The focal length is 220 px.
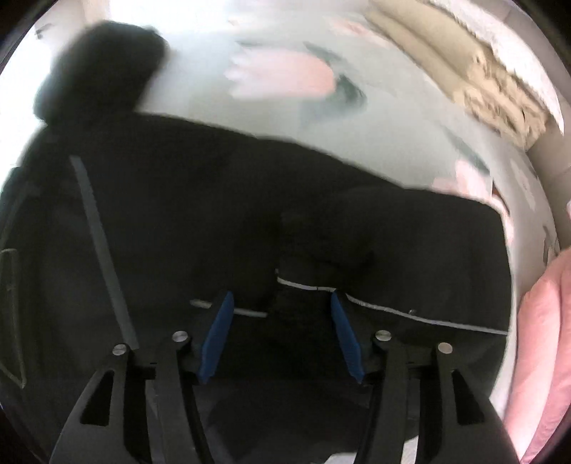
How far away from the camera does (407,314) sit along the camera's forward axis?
4.42 inches

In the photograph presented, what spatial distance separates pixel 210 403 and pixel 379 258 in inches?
5.14

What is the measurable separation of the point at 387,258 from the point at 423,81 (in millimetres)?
429

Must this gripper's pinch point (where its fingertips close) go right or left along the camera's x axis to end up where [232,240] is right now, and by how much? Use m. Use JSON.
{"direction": "left", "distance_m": 0.032}

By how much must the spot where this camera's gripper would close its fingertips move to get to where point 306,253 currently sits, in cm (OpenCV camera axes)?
(1.2, -2.8, -0.3)

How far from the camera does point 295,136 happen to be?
0.587 ft

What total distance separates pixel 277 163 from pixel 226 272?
0.079 metres

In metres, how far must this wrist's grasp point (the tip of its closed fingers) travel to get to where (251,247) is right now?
0.037

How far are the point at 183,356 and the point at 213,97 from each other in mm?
228

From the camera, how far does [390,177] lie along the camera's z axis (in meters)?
0.179

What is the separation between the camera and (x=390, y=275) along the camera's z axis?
0.119m

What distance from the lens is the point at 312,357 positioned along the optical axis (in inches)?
4.15

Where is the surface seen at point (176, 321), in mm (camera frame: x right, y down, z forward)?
(-63, 49, 111)

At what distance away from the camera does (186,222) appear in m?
0.126

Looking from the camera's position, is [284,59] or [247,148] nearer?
[247,148]

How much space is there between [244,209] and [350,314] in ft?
0.283

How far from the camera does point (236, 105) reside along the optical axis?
186 millimetres

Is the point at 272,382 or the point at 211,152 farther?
the point at 211,152

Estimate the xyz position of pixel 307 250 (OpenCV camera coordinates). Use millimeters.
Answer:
(14, 7, 126)

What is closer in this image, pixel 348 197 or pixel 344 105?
pixel 348 197

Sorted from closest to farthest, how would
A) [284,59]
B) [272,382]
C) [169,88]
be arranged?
[272,382] < [169,88] < [284,59]

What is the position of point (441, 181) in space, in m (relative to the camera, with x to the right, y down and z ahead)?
(0.174, -0.063, 0.191)

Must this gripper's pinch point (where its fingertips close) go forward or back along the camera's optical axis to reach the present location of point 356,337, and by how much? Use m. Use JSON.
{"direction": "back", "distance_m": 0.052}

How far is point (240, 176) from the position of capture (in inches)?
5.46

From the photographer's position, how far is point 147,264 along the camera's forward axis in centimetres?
11.6

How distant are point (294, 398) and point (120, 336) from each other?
0.367ft

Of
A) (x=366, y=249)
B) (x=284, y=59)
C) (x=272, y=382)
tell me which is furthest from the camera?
(x=284, y=59)
